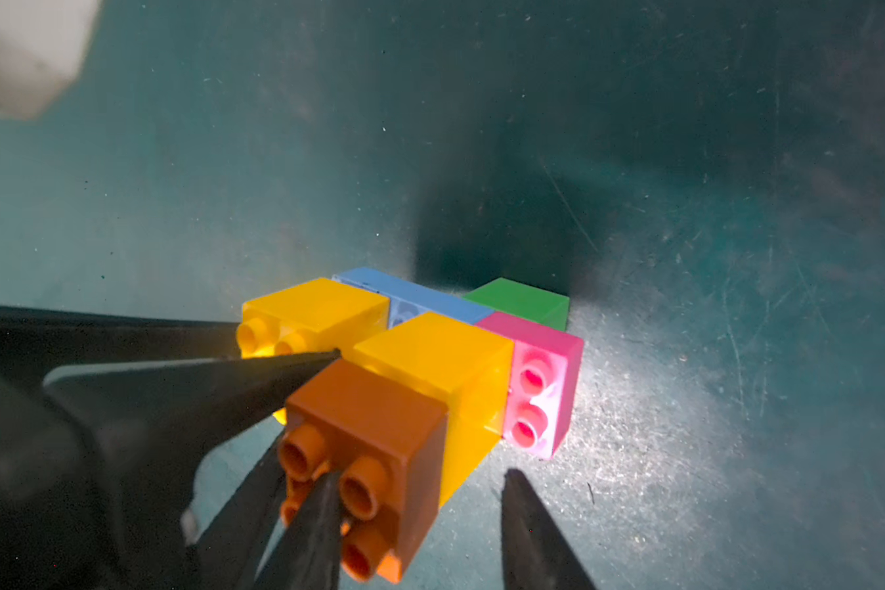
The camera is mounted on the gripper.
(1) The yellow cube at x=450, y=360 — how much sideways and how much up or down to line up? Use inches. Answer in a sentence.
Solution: That's 0.4 in to the right and 0.5 in up.
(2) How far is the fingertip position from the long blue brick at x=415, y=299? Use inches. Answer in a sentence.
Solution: The fingertips are 2.8 in from the long blue brick at x=415, y=299.
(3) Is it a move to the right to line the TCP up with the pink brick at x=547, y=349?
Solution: Yes
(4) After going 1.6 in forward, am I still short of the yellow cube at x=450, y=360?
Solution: No
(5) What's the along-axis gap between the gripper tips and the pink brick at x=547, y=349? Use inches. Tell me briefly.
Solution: About 1.6 in.
